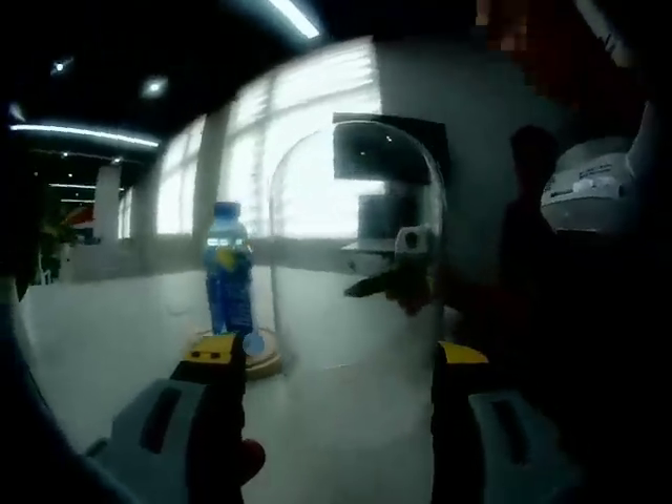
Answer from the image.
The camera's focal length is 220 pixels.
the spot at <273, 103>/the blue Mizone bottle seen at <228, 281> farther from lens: The spot at <273, 103>
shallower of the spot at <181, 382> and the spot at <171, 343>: The spot at <181, 382>
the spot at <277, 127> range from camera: 1.766 m
